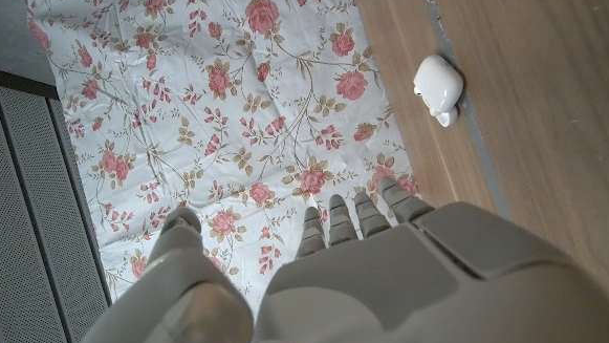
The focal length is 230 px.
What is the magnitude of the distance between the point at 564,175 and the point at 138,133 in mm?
795

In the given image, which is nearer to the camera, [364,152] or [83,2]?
[364,152]

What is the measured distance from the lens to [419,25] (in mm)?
267

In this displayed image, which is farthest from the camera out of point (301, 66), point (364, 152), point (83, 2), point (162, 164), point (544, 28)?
point (83, 2)

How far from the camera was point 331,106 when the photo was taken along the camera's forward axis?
526 mm

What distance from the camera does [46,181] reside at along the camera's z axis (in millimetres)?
1194

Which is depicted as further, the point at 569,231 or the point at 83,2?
the point at 83,2

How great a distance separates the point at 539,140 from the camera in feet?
0.515

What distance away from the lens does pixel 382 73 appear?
18.85 inches

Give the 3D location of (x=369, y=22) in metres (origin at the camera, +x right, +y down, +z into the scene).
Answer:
(0.125, -0.261, 0.458)

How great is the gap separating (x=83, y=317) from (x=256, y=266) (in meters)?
1.216

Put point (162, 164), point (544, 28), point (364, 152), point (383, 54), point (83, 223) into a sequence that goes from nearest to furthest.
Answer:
point (544, 28)
point (383, 54)
point (364, 152)
point (162, 164)
point (83, 223)

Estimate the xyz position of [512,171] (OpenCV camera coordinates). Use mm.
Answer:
(172, 0, 191)

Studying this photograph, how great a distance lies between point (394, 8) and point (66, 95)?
901 mm

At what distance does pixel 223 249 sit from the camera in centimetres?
57.0

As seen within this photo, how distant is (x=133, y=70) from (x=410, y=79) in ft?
2.278

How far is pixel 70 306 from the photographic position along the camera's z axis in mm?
1106

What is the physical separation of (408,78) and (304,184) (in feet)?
0.921

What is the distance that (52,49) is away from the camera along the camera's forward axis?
73.6cm

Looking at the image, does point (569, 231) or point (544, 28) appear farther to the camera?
point (569, 231)

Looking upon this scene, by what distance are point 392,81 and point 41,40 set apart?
103.3 centimetres

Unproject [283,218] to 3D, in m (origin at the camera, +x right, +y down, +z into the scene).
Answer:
(-0.048, 0.102, 0.539)

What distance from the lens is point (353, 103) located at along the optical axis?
0.513m
